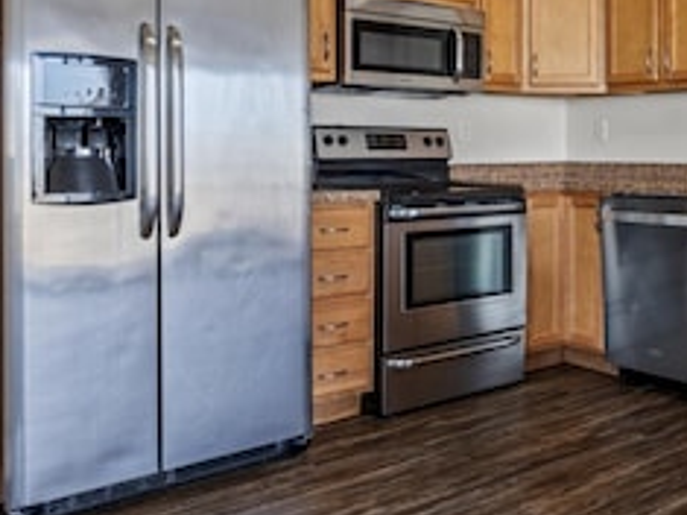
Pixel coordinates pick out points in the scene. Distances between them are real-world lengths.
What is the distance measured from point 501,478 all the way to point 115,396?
122 cm

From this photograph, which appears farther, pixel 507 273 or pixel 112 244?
pixel 507 273

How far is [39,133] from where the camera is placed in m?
2.92

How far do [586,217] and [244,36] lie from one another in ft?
6.41

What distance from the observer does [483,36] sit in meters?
4.31

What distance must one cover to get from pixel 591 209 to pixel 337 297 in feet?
4.45

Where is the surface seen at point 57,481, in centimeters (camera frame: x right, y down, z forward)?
(-78, 62, 301)

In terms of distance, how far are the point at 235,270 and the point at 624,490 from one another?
1.46 metres

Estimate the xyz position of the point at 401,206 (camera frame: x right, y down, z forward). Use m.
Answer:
(0.24, -0.21, 3.72)

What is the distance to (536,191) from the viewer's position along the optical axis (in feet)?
14.0

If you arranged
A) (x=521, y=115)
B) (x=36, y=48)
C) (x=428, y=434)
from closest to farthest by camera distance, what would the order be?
1. (x=36, y=48)
2. (x=428, y=434)
3. (x=521, y=115)

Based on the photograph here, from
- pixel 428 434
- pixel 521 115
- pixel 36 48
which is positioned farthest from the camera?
pixel 521 115

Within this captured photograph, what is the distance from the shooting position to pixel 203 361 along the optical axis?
3211mm

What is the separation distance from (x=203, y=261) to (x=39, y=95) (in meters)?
0.71

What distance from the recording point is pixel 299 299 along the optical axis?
338 cm

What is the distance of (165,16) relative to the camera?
3.02 metres

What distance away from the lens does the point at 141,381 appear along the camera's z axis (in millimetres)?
3114

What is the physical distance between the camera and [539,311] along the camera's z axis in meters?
4.30

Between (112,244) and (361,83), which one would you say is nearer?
(112,244)

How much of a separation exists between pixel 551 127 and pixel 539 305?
46.7 inches

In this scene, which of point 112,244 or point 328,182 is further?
point 328,182

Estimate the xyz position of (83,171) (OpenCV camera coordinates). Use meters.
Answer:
(-0.75, -0.28, 2.99)

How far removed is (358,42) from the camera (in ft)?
13.0
